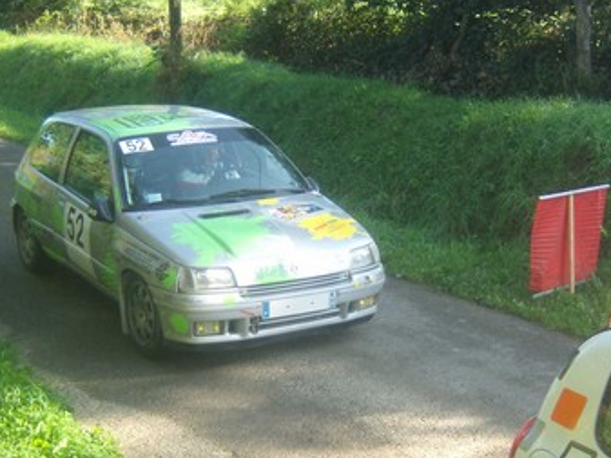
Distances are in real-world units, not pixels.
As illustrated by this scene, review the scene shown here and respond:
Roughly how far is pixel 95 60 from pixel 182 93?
451 centimetres

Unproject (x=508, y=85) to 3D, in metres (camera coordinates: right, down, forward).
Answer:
(2.78, -1.96, 13.93)

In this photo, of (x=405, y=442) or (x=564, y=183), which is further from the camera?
(x=564, y=183)

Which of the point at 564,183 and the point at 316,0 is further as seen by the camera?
the point at 316,0

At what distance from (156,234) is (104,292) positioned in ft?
3.55

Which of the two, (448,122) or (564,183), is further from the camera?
(448,122)

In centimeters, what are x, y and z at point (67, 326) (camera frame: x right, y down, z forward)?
(-201, 83, 844)

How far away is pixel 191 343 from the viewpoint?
23.7ft

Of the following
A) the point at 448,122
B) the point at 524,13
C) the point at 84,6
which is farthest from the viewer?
the point at 84,6

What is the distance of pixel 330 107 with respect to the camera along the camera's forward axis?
14831mm

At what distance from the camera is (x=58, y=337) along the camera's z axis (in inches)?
321

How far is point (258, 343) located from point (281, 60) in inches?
481

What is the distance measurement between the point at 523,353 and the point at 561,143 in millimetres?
3618

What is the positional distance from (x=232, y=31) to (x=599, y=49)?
870 cm

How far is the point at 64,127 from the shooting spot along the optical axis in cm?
945

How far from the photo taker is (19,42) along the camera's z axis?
87.9 ft

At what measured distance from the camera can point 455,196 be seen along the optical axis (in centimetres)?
1171

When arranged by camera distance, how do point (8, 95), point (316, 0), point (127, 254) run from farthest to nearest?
1. point (8, 95)
2. point (316, 0)
3. point (127, 254)

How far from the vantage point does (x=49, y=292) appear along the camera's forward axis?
370 inches

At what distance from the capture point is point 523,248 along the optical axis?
33.7 ft

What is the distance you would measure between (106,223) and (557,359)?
370 cm

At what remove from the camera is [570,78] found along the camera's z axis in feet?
43.1

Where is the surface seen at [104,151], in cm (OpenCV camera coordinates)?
(-172, -66, 855)
